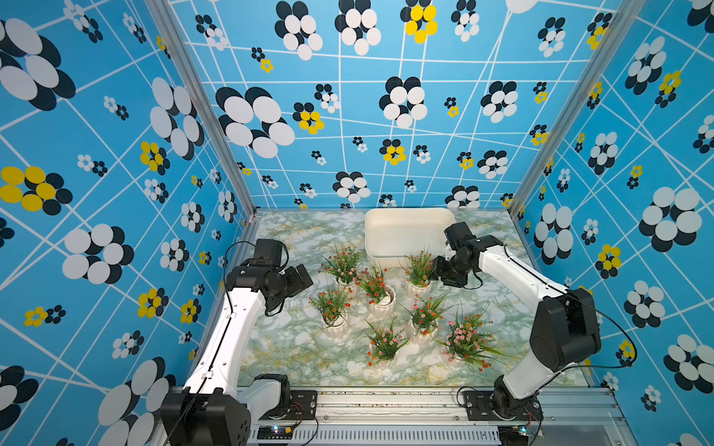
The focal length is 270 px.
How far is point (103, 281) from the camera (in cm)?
57.9
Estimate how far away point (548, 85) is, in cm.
85.9
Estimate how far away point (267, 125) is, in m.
0.962
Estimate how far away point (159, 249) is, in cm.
72.8
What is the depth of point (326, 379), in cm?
80.1
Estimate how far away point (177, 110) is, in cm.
79.6
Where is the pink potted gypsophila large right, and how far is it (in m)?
(468, 341), 0.717 m
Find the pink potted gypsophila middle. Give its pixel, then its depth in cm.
(424, 325), 78.8 cm
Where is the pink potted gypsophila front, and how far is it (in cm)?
(385, 342), 73.7 cm
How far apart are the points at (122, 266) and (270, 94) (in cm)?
63.7
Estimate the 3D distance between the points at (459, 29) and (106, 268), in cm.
104.6
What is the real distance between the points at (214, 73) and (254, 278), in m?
0.695
